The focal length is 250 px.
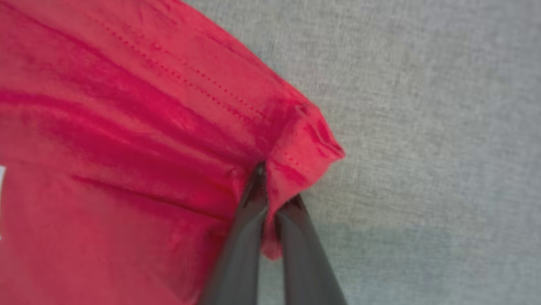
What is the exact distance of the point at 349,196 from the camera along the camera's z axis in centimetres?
10.2

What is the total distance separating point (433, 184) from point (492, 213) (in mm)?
29

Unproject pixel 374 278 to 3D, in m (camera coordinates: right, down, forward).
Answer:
(0.044, 0.053, 0.107)

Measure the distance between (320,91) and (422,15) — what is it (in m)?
0.048

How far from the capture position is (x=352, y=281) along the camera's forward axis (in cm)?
10.7

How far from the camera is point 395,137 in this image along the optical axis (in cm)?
10.0

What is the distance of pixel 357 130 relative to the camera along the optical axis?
100mm

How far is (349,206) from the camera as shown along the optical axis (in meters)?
0.103

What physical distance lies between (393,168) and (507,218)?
5.3cm

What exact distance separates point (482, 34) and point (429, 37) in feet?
0.070

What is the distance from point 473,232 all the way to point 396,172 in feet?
0.137

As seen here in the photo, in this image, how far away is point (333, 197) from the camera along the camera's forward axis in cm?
10.2

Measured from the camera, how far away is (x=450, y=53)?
0.310ft

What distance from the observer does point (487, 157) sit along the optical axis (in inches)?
3.92

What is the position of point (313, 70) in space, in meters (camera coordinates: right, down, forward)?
(0.017, -0.032, 0.096)

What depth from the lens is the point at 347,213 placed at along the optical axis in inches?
4.07

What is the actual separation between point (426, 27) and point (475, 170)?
0.197 feet

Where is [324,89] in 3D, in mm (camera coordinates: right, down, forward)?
(21, -25, 98)
